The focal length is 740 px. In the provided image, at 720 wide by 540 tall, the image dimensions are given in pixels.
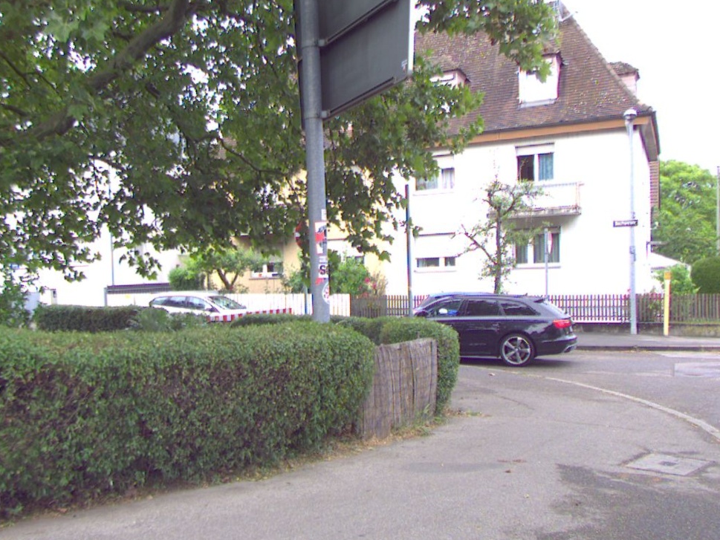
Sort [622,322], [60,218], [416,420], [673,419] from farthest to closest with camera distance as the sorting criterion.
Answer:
1. [622,322]
2. [60,218]
3. [673,419]
4. [416,420]

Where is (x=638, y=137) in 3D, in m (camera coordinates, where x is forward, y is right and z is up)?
(26.14, 9.06, 4.17)

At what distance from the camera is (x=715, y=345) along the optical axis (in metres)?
20.1

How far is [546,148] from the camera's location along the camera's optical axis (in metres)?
27.4

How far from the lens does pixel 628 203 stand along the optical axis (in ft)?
86.1

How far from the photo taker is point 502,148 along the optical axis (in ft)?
91.1

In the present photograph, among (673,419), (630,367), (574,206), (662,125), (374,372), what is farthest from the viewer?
(662,125)

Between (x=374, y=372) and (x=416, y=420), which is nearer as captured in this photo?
(x=374, y=372)

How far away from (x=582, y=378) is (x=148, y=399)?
10.4m

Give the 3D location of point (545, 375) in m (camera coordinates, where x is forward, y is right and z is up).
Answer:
(12.74, 3.02, -1.70)

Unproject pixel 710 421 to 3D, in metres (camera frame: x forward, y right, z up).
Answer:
(8.71, 3.83, -1.62)

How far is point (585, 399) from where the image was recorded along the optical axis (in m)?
9.88

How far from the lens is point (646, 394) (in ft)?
38.4

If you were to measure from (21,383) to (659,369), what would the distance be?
13.3 m

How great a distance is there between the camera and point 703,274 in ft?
103

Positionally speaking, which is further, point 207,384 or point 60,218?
point 60,218

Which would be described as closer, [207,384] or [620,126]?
[207,384]

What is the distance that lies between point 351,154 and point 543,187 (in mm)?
17957

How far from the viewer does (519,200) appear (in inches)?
955

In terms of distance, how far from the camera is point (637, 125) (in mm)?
26186

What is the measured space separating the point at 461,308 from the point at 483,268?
962 centimetres

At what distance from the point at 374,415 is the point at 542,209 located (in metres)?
20.5

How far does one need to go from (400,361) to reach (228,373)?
8.67 feet
